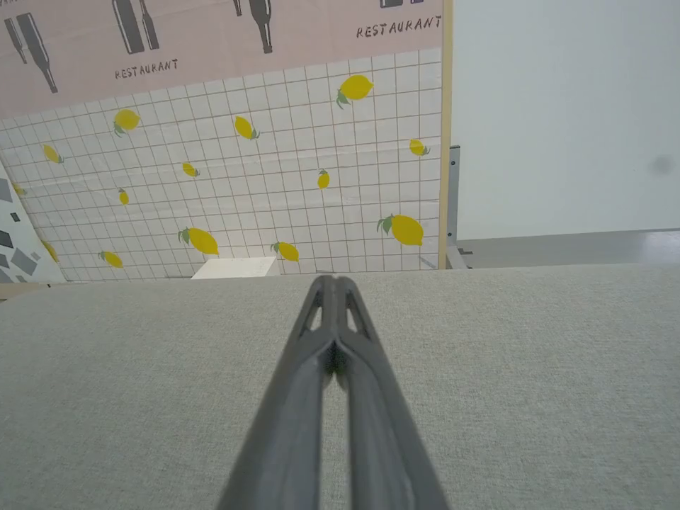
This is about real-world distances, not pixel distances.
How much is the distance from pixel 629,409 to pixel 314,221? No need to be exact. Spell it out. seven hundred seventy-two millimetres
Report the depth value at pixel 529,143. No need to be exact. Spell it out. nine hundred fifty millimetres
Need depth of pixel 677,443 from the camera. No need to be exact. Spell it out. two hundred five millimetres
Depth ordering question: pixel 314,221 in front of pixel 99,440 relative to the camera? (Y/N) N
